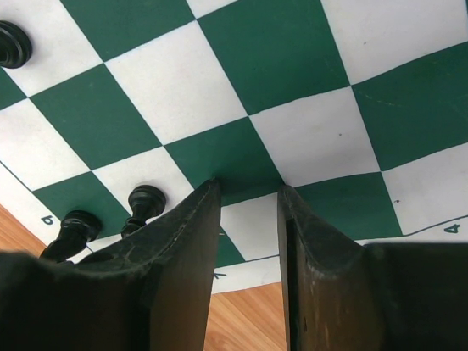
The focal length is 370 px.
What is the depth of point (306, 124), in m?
0.129
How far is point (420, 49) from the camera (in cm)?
11.0
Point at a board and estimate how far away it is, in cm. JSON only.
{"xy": [388, 75], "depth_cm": 11.6}
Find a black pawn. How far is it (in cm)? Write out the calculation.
Pixel: (81, 225)
Opposite edges: (59, 231), (84, 247)
Span in the image = √((84 - 59)² + (247 - 231)²) = 30 px
True span ≈ 1.3 cm
Distance = focal length × true span / span in the image = 370 × 1.3 / 30 = 16.0 cm
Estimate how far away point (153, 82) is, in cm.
12.6
